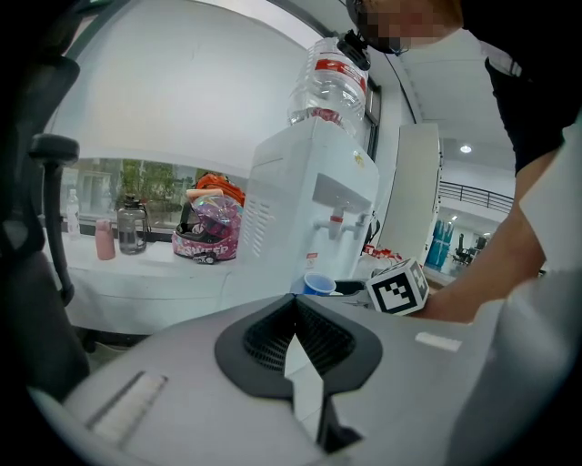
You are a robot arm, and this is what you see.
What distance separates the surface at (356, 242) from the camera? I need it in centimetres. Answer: 35.0 cm
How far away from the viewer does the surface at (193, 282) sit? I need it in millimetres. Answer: 373 mm
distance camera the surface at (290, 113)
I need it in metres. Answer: 0.305 m
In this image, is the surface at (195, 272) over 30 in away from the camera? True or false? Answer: false
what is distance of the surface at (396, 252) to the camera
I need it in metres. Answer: 1.058 m
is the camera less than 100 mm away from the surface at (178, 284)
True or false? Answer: false
